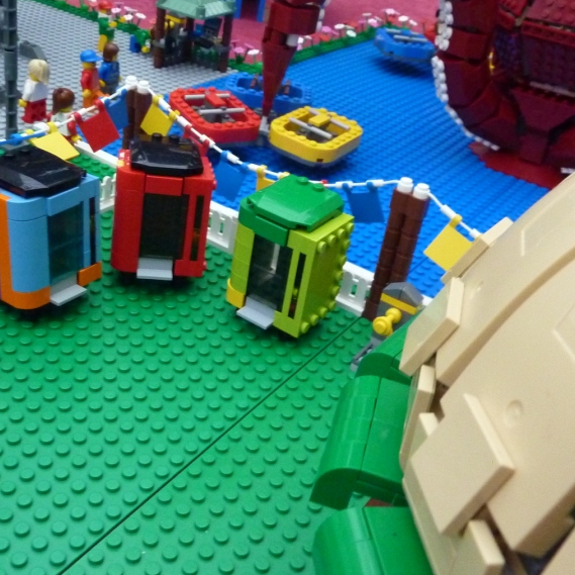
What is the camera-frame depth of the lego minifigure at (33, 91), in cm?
50.5
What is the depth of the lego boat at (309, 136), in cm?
48.8
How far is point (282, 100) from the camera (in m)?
0.553
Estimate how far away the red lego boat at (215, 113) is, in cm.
49.4
